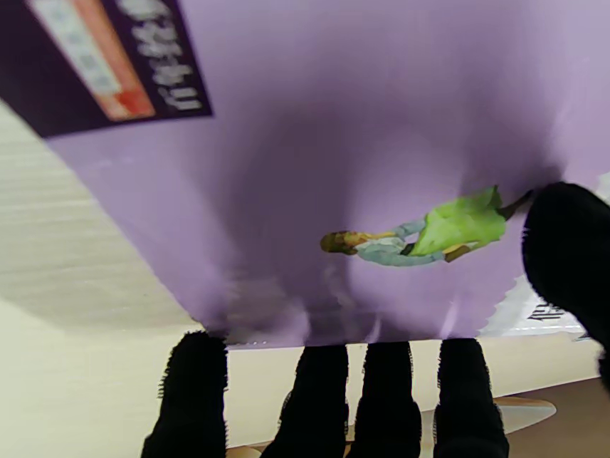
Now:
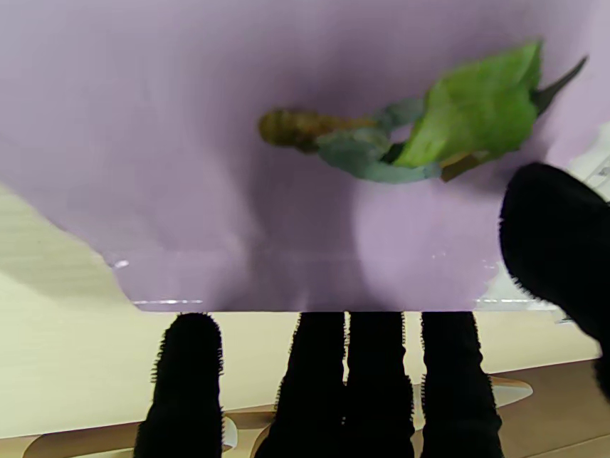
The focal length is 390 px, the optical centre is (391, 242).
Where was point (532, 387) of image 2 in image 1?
[554, 405]
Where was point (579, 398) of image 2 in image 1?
[602, 414]
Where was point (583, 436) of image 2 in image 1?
out of view
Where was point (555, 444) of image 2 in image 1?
out of view
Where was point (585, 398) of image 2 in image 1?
[609, 414]
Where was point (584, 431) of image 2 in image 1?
out of view
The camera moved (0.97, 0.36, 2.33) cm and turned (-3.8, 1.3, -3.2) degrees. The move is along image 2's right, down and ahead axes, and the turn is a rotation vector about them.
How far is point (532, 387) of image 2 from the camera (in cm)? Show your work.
In image 1: (554, 405)
Lens distortion: small
Corrected for the turn = (554, 405) rotated by (3.8, -1.3, 3.2) degrees = (531, 382)
Disparity in y = 382 − 387 = -5 px, too small to triangulate
Depth by eye ≈ 53.4 cm
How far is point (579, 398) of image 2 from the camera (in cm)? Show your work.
In image 1: (602, 414)
Lens distortion: small
Corrected for the turn = (602, 414) rotated by (3.8, -1.3, 3.2) degrees = (576, 393)
Disparity in y = 393 − 398 = -5 px, too small to triangulate
Depth by eye ≈ 52.2 cm
